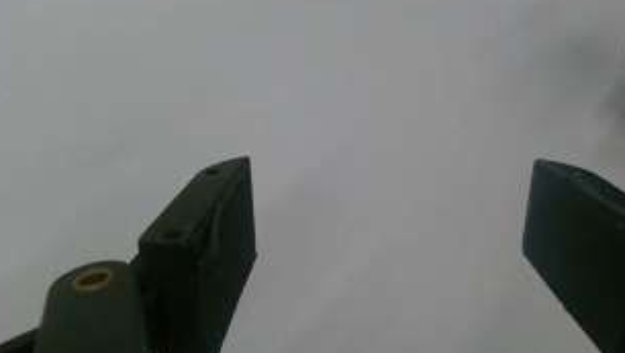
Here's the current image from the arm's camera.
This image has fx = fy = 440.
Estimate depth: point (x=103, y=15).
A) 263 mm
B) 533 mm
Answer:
A)
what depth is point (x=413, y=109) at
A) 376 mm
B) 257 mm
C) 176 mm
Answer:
B)
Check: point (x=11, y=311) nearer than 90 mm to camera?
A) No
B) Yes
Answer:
A)
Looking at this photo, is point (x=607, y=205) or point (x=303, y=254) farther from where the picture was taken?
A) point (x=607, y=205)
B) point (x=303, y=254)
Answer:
B)
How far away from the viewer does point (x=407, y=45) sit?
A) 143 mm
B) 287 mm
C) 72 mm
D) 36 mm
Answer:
B)
